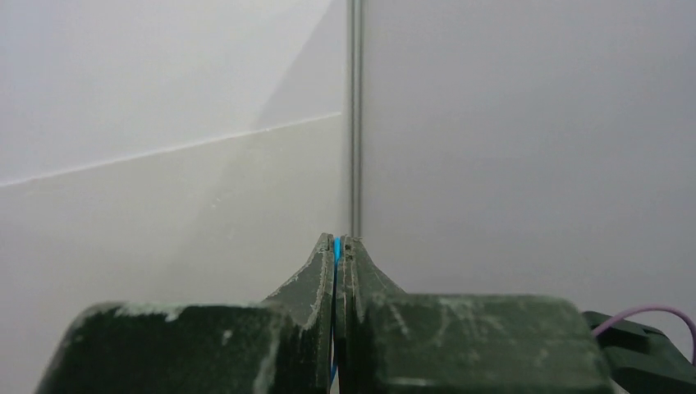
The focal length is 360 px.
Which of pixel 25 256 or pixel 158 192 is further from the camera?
pixel 158 192

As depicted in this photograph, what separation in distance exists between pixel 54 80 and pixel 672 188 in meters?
1.013

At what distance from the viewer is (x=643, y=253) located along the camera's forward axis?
2.307ft

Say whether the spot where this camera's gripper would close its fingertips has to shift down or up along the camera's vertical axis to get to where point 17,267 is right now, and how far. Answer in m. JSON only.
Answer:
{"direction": "down", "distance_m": 0.073}

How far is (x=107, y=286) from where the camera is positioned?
0.556m

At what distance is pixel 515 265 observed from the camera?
0.861 metres

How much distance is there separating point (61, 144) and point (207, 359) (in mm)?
594

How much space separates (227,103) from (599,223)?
0.790 metres

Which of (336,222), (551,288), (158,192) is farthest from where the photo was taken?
(336,222)

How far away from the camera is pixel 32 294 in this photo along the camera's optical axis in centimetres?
47.9

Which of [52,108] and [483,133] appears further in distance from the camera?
[483,133]

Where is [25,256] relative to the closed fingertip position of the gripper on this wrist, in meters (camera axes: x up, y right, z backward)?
(-0.060, -0.426, -0.317)

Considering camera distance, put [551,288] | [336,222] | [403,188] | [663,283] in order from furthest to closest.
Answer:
[336,222], [403,188], [551,288], [663,283]

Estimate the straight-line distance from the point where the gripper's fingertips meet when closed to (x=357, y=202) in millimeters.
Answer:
920

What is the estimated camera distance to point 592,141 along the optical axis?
69.4cm

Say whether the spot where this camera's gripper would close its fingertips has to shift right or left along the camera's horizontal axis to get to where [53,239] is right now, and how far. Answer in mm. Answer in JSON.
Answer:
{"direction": "left", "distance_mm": 406}

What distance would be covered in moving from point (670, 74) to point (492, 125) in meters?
0.301

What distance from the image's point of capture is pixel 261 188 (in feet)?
2.574

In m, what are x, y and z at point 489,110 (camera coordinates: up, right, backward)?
(0.194, 0.316, -0.787)

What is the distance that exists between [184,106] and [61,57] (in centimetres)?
17.5

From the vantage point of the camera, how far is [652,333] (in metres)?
0.445

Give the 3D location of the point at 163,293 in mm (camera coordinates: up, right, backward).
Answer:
(-173, -333, -637)

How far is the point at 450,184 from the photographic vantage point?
2.928 feet

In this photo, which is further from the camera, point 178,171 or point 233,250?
point 233,250

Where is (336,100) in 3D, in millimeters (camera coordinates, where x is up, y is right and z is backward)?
(257, -31, -938)

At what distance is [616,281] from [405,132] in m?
0.574

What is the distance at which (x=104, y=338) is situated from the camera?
31 mm
